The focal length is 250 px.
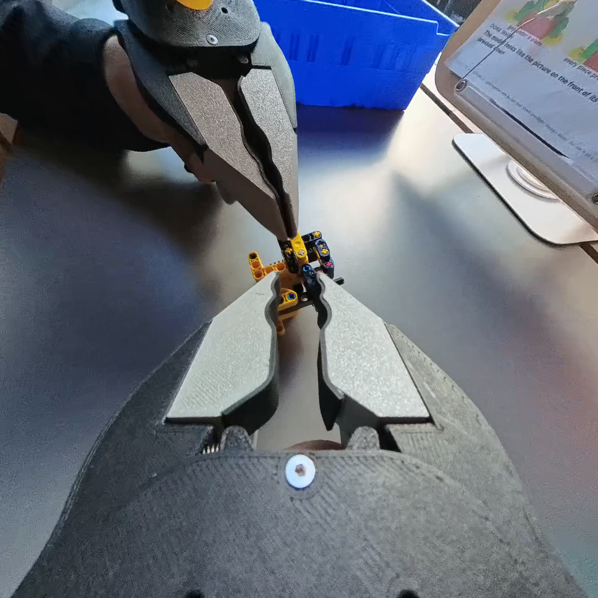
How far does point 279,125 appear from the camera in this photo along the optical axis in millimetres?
152

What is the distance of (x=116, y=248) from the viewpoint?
0.200 m

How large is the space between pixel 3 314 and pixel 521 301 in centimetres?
41.8

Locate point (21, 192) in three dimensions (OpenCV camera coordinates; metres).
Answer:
(-0.233, -0.089, 0.211)

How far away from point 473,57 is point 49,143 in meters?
0.467

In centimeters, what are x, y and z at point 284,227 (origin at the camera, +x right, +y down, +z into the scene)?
(-0.9, -4.4, 15.4)

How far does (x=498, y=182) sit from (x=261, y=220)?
0.367 metres

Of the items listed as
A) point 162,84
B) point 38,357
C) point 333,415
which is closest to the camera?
point 333,415

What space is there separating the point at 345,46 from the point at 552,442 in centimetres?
45.0

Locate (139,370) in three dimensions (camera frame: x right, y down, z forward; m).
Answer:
(-0.102, 0.046, 0.161)

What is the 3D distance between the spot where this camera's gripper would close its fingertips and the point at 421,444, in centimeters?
11.0

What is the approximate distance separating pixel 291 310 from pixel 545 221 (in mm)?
360

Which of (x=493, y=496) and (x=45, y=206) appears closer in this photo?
(x=493, y=496)

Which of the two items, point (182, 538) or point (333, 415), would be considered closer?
point (182, 538)

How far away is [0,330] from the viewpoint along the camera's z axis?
158 mm

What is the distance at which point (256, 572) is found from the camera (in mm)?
38

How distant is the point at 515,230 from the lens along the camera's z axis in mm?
301

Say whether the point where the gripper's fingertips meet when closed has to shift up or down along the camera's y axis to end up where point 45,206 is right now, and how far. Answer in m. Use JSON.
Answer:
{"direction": "up", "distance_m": 0.062}

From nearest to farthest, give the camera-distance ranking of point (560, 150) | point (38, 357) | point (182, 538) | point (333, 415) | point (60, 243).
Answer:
point (182, 538), point (333, 415), point (38, 357), point (60, 243), point (560, 150)

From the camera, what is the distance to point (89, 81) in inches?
8.16

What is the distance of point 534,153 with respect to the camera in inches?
9.84

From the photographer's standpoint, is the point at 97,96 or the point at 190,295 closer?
the point at 190,295

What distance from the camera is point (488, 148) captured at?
384 millimetres

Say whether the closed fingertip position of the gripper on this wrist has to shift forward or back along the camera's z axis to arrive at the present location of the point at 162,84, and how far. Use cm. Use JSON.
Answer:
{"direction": "back", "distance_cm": 2.3}

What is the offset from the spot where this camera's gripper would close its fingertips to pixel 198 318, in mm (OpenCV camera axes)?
(-73, 28, 31)

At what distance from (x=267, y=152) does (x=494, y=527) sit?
0.176 meters

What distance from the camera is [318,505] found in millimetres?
45
